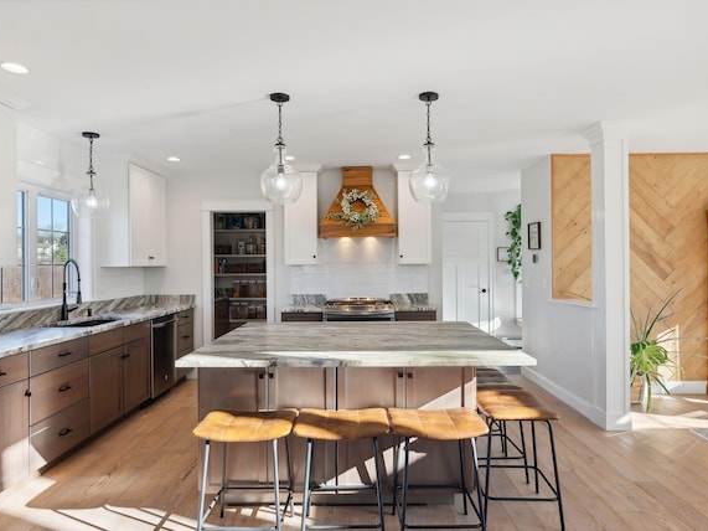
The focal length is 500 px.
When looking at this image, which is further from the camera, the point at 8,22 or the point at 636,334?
the point at 636,334

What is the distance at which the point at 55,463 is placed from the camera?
3.39 meters

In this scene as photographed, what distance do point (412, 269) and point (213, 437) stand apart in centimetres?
405

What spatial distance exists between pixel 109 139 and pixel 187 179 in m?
1.62

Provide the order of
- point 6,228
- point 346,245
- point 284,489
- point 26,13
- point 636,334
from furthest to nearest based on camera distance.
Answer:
point 346,245 → point 636,334 → point 6,228 → point 284,489 → point 26,13

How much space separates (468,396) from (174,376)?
3729 millimetres

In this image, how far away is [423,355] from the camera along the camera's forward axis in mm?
2507

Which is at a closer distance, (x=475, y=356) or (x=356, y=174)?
(x=475, y=356)

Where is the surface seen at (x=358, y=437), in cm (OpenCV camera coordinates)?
(2, 76, 222)

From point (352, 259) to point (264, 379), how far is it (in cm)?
337

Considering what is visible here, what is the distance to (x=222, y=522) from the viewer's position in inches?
103

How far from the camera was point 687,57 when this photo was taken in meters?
2.75

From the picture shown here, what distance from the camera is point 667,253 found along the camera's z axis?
4.98 m

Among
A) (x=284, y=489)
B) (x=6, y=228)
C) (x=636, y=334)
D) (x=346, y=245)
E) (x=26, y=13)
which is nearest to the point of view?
(x=26, y=13)

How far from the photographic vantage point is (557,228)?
4979 millimetres

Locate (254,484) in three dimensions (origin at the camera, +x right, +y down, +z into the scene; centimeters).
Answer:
(-54, 118, 272)

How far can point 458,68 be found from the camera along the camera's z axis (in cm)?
289

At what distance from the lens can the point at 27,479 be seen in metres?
3.12

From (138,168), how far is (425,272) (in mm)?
3345

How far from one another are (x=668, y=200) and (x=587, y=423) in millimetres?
2446

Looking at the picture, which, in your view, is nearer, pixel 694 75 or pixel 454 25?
pixel 454 25

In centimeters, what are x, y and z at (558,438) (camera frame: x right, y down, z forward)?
(155, 131, 379)

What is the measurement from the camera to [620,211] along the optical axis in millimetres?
3982
